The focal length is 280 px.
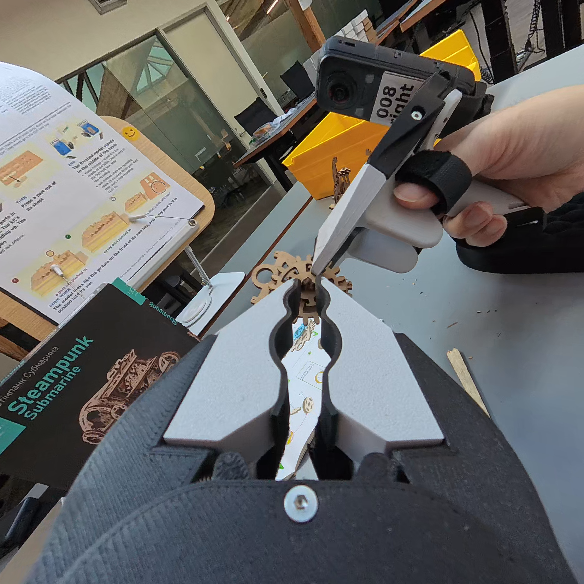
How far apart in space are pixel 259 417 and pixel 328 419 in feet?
0.058

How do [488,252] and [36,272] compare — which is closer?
[488,252]

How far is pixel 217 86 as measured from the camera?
4562 mm

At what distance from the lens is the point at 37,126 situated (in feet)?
1.513

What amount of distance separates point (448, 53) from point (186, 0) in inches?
214.78

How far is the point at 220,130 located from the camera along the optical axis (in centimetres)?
468.8

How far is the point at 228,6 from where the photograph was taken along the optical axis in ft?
15.360

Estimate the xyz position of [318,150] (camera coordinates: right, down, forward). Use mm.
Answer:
(49, -246, 510)

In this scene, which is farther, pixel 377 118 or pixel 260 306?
pixel 377 118

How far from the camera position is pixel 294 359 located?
1.024 ft

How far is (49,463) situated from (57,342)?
0.392 ft

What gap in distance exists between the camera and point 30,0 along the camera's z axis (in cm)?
328.1

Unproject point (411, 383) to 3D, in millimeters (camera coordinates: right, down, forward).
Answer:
(33, 25, 74)

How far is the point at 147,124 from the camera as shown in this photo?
4142 mm

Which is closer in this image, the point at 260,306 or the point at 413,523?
the point at 413,523

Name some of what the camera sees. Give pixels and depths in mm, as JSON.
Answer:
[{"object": "wood splinter", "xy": [464, 373], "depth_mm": 187}, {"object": "grey table", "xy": [521, 370], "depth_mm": 170}, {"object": "wooden gear assembly", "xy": [275, 273], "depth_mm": 166}]

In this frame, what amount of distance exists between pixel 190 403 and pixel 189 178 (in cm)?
53.2

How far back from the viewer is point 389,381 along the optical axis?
0.075 metres
